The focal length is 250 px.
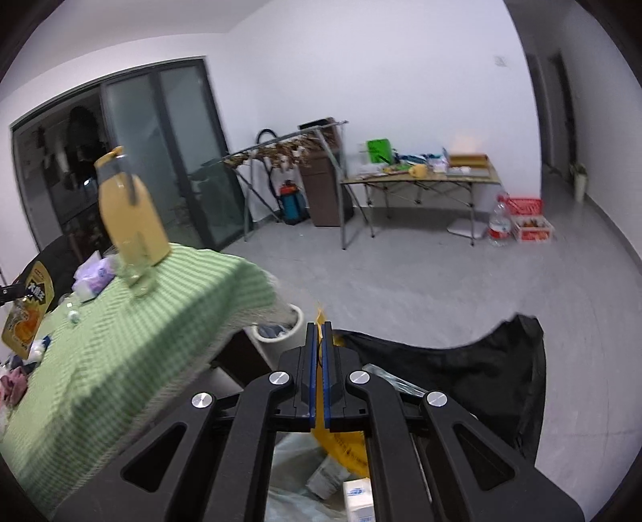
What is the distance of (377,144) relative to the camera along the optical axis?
188.1 centimetres

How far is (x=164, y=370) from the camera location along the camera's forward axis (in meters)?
0.276

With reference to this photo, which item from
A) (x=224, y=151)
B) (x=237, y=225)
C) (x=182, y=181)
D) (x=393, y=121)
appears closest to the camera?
(x=393, y=121)

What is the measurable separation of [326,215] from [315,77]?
55.09 inches

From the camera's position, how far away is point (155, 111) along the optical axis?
1697 mm

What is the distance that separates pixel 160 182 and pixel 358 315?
218.1 centimetres

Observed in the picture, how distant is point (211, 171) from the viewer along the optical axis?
94.65 inches

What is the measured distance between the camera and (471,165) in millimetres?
1477

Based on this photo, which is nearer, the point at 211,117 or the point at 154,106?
the point at 154,106

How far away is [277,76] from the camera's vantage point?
79.93 inches

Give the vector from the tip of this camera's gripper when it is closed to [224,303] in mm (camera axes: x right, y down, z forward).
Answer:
(-148, 20, 226)

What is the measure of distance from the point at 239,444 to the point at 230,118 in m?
3.064

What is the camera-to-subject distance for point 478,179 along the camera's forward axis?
4.084ft

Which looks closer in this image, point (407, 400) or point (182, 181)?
point (407, 400)

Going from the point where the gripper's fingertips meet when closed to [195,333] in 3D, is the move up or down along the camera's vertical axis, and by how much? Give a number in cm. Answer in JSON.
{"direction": "down", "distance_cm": 6.1}

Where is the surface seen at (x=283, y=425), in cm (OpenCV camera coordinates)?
(-1.3, 5.4, 7.1)

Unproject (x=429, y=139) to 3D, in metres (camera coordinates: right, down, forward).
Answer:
(0.887, -1.032, 1.681)

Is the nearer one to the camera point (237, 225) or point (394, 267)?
point (394, 267)

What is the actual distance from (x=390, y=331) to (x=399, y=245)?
822 mm

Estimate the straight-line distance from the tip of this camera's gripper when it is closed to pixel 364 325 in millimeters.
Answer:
1126

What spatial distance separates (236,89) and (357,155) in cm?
175.0

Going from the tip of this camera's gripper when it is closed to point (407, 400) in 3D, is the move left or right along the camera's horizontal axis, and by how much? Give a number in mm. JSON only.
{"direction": "right", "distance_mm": 31}

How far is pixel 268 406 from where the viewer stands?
6.9cm

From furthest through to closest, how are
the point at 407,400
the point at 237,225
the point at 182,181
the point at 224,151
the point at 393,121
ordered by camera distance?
the point at 237,225 > the point at 224,151 > the point at 182,181 > the point at 393,121 > the point at 407,400

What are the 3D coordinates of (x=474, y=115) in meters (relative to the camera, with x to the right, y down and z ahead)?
(1.169, -1.143, 1.352)

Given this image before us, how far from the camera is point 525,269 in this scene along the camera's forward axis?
3.716 feet

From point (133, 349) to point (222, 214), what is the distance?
8.654 ft
